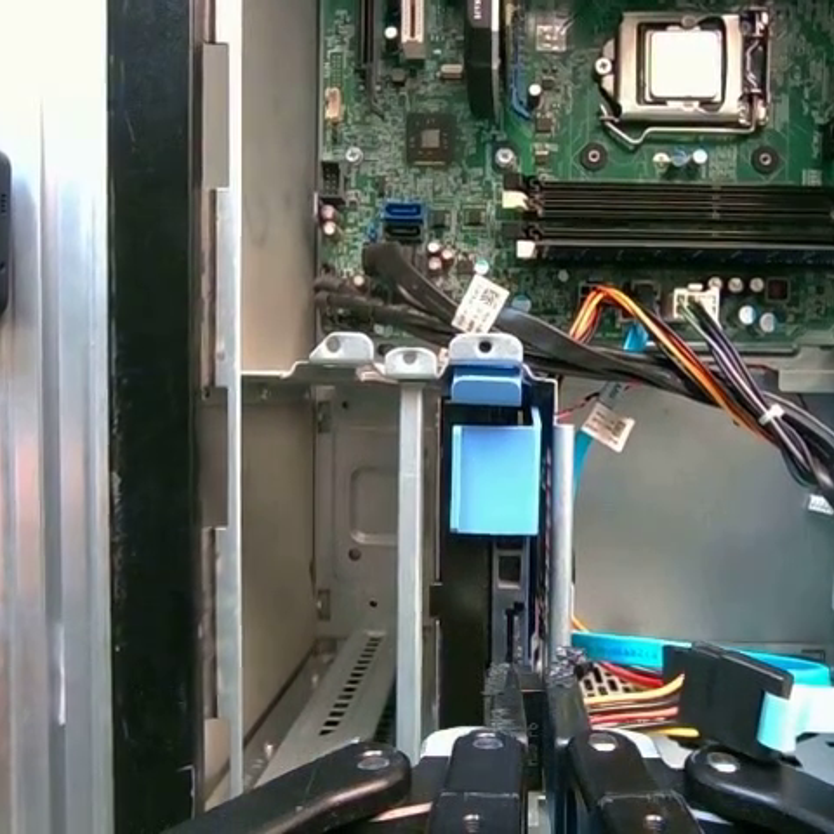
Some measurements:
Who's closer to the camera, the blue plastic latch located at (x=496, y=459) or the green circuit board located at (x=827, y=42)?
the blue plastic latch
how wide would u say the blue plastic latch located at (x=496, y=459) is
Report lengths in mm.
21 millimeters
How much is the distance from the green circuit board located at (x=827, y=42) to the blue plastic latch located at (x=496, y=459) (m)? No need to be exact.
0.26 meters
